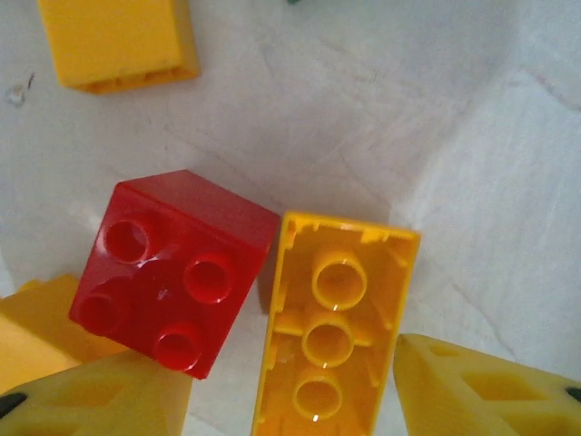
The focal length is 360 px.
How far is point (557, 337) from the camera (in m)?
0.11
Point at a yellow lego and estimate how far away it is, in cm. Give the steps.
Pixel: (343, 270)
Edge pixels: (269, 323), (395, 341)
Apparent span = sqrt((395 - 269)^2 + (341 - 323)^2) = 127 px
Real span ≈ 3.1 cm
Distance from the camera = focal length * real span / apparent span = 360 * 3.1 / 127 = 8.8 cm
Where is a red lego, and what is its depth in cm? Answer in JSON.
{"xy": [180, 249], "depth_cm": 6.7}
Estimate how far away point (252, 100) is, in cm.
9.8
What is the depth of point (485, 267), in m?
0.10
